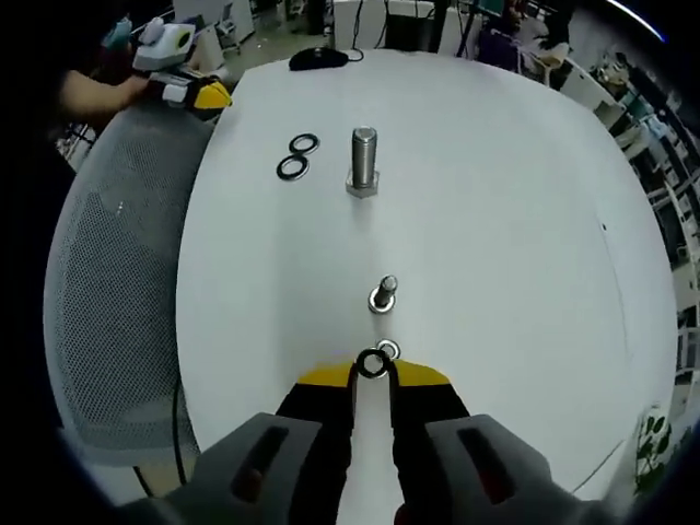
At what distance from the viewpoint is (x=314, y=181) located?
0.715ft

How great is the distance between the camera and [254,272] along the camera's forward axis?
187mm

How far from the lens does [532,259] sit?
0.641 ft

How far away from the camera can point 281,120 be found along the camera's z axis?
0.832 ft

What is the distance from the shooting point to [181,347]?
0.161 m

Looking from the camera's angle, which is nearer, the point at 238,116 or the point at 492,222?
the point at 492,222

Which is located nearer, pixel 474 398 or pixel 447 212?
pixel 474 398

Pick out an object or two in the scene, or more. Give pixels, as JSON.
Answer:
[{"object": "washer", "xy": [374, 364]}, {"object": "threaded stud", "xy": [383, 294]}]

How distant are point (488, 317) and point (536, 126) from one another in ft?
1.259

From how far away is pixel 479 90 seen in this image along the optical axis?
1.000 feet

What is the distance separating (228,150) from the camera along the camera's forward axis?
0.782 ft

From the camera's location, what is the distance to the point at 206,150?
24.3cm

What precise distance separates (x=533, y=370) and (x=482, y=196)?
0.188 m

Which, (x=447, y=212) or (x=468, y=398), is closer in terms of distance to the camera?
(x=468, y=398)

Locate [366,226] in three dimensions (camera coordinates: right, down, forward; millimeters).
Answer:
(3, -30, 202)

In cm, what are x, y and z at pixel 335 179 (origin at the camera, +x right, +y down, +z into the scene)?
(-2.8, -8.1, 21.8)

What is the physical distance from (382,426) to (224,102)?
38.9 cm

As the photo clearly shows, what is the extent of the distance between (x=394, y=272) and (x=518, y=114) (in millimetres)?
399
